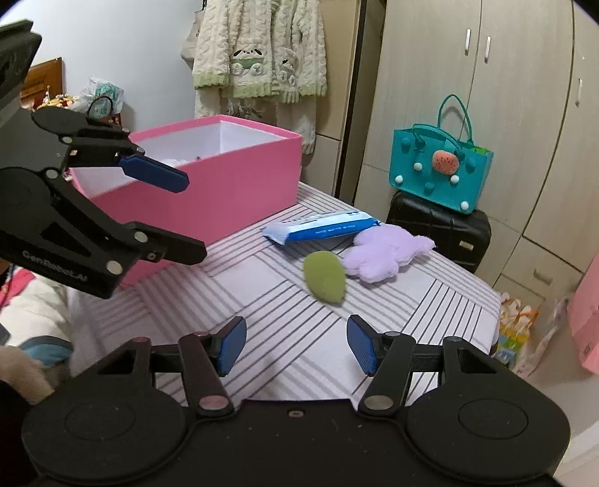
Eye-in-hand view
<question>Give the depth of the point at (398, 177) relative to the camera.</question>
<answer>80.3 centimetres</answer>
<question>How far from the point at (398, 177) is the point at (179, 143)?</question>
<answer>64.9 centimetres</answer>
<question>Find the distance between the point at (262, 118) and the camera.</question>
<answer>129.5 centimetres</answer>
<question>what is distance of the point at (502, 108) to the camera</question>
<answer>60.8 centimetres</answer>
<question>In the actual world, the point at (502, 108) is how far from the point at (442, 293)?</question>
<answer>78.6 centimetres</answer>
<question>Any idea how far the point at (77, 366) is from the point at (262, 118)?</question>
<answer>138.6 centimetres</answer>
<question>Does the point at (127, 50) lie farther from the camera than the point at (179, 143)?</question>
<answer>Yes</answer>
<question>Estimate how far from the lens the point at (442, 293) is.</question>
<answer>29.1 centimetres</answer>
